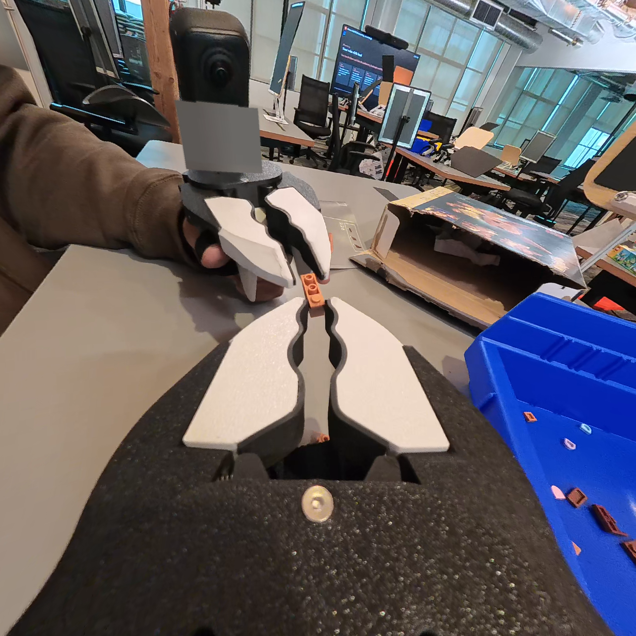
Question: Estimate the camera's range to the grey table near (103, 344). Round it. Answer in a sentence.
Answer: The depth is 0.20 meters.

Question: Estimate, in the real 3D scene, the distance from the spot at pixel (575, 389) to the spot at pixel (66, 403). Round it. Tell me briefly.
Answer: About 0.39 meters.

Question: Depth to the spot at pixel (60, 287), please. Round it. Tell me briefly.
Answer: Around 0.24 meters.

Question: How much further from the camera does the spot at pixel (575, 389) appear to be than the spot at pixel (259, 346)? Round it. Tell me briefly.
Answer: Roughly 0.14 meters.

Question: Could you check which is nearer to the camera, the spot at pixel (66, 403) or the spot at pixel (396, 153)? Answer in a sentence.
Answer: The spot at pixel (66, 403) is closer.

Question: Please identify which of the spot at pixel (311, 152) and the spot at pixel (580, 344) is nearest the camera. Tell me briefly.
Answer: the spot at pixel (580, 344)

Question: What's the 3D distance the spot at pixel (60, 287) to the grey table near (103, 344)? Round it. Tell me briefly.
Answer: Around 0.09 meters, point to point.

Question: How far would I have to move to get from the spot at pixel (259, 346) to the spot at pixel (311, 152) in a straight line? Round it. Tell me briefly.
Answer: Estimated: 5.09 meters.

